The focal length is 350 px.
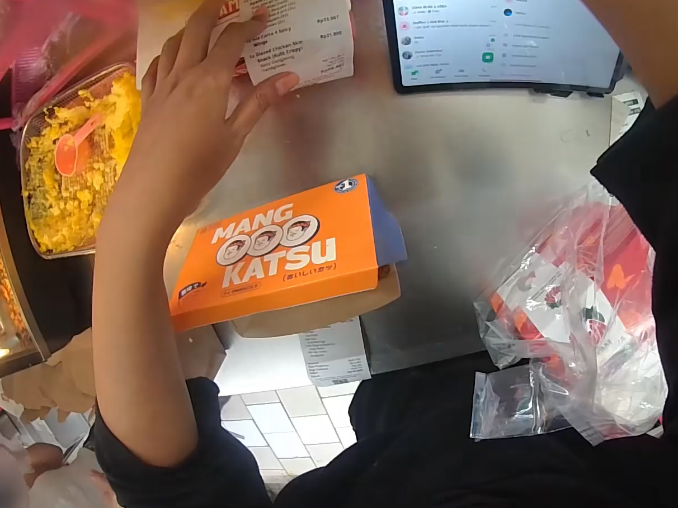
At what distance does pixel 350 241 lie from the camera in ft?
0.788

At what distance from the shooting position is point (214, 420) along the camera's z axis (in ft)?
0.916

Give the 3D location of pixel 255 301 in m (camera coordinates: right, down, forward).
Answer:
(-0.059, 0.032, 0.234)

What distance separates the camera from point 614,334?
0.774 ft

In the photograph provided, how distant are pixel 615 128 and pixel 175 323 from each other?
1.963 feet

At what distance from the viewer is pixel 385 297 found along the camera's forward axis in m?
0.345

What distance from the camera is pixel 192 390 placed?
0.961 feet

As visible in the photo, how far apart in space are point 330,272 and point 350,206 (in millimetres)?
65

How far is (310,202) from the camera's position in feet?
0.943

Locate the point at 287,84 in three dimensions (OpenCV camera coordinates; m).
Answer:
(-0.037, -0.111, 0.206)

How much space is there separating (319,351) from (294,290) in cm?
20.8

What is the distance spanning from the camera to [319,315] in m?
0.354

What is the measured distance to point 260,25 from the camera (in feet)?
0.640

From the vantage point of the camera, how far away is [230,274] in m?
0.258

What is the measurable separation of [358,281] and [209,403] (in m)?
0.202

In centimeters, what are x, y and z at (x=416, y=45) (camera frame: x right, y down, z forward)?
(6.4, -19.7, 27.4)
